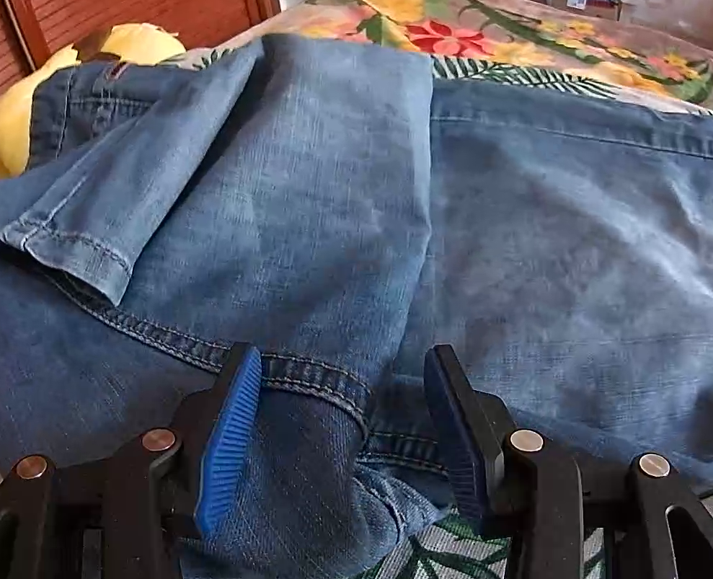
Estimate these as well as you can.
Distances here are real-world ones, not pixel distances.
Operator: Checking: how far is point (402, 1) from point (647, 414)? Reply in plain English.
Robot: Taking depth into account, point (402, 1) and point (647, 414) are 125.8 centimeters apart.
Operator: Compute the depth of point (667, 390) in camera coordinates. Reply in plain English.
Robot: The estimated depth of point (667, 390) from the camera is 14.0 centimeters.
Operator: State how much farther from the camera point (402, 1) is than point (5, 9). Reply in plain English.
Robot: Along the optical axis, point (402, 1) is offset behind point (5, 9) by 59.5 centimeters.
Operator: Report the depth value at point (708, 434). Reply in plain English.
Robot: The camera depth at point (708, 434) is 12.9 centimeters.
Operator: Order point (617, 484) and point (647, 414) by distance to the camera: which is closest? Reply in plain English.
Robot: From the camera's viewpoint, the closer of point (617, 484) and point (647, 414) is point (617, 484).
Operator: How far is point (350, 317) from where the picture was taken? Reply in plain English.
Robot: The distance from the camera to point (350, 317) comes out to 14.9 centimeters.
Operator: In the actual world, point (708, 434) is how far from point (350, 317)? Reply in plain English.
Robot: The distance of point (708, 434) from point (350, 317) is about 14.6 centimeters.
